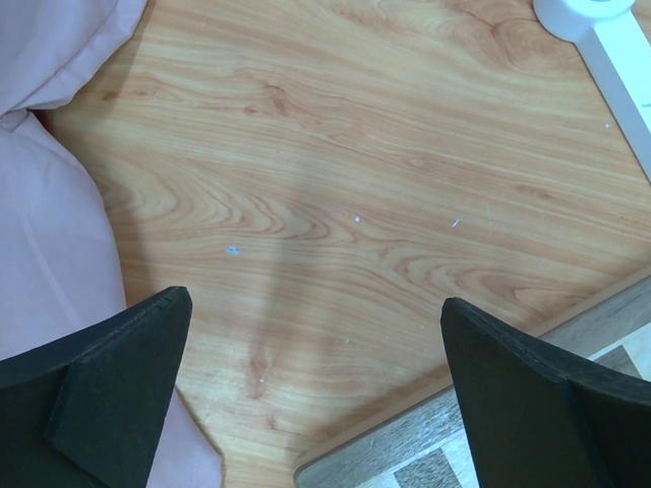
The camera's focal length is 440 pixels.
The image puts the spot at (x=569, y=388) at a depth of 3 inches.
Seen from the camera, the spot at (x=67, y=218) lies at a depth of 9 inches.
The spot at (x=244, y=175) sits 11 inches from the camera.
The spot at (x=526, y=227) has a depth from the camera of 11 inches.
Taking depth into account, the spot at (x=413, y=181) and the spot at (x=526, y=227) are 3 inches apart.
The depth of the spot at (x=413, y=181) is 11 inches.
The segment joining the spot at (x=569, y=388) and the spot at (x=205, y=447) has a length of 9 inches.
